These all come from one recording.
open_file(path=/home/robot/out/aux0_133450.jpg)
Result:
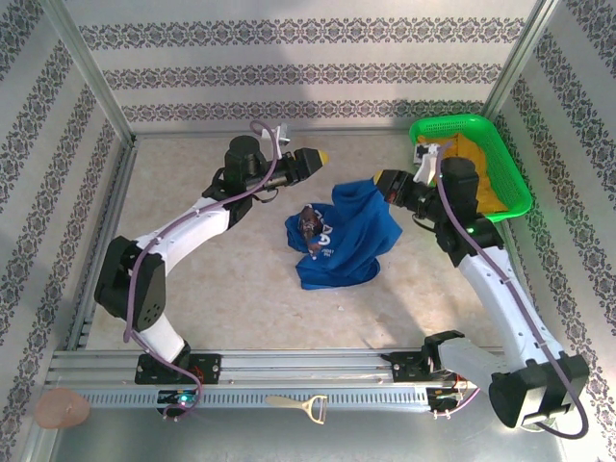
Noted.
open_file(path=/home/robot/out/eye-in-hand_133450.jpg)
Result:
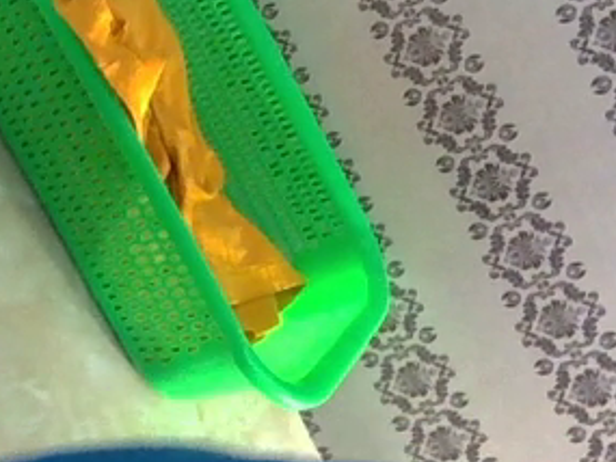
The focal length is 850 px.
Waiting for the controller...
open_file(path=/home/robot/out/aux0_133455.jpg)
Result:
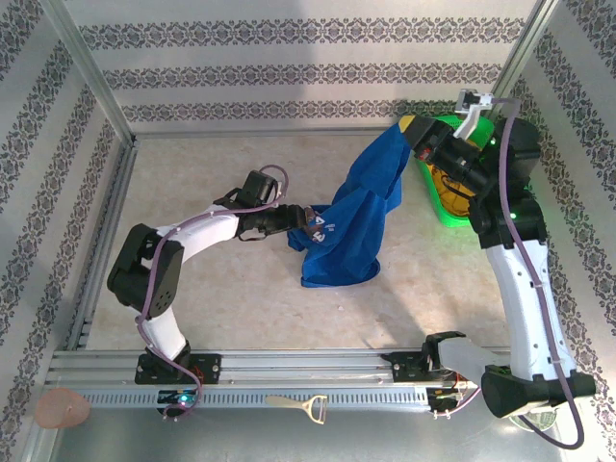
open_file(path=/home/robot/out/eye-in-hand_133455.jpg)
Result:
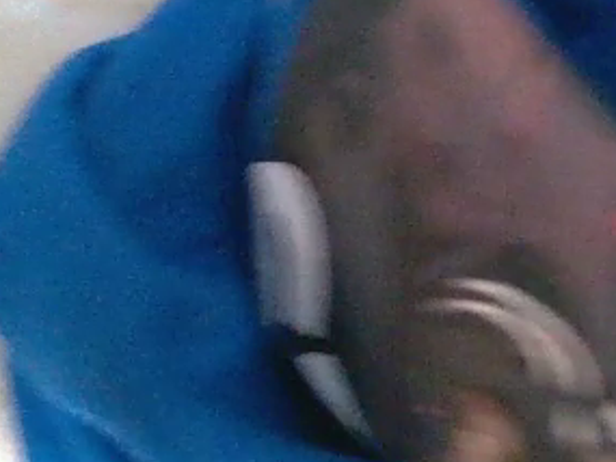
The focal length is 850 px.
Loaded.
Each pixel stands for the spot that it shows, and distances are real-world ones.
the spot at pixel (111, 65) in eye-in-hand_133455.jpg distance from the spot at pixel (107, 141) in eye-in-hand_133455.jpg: 1.4 centimeters
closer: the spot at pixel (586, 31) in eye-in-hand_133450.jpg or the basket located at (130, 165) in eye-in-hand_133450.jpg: The basket located at (130, 165) in eye-in-hand_133450.jpg
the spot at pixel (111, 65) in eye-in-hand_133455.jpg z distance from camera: 13.4 centimeters
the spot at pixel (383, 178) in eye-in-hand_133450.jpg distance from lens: 69.5 centimeters
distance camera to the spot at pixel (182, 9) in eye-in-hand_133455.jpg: 13.5 centimeters
